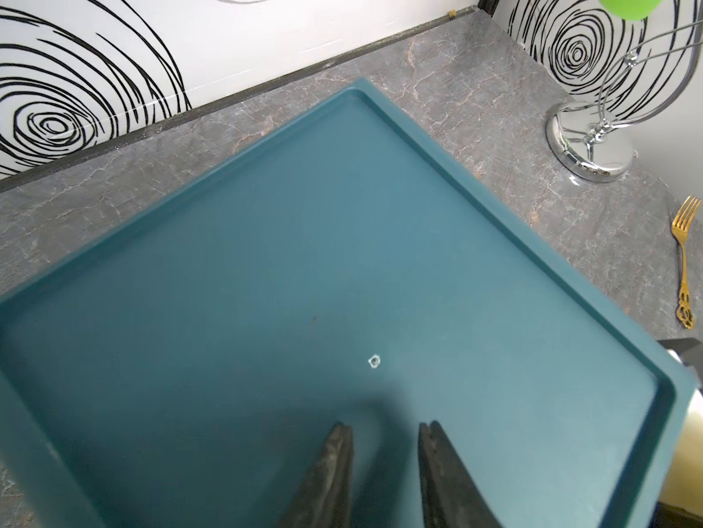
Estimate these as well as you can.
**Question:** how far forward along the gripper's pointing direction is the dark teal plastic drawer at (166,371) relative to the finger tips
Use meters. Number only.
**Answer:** 0.012

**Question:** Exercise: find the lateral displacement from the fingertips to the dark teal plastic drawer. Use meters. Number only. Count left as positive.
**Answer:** 0.074

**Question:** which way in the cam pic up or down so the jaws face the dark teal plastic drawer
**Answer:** up

